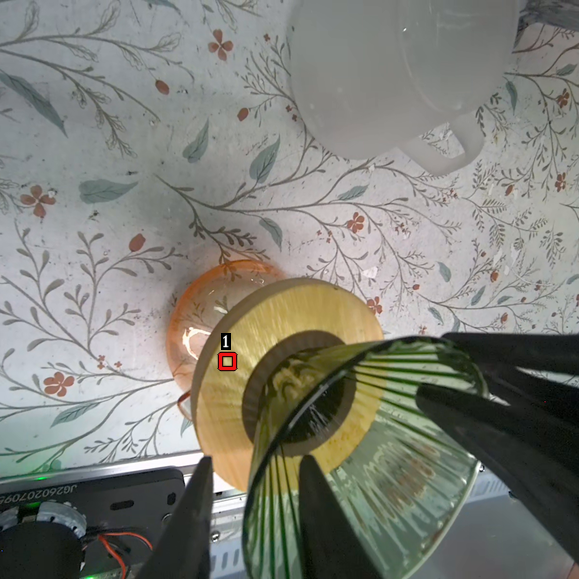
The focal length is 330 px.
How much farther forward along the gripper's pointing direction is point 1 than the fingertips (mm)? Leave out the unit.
45
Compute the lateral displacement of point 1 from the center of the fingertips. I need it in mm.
left by 10
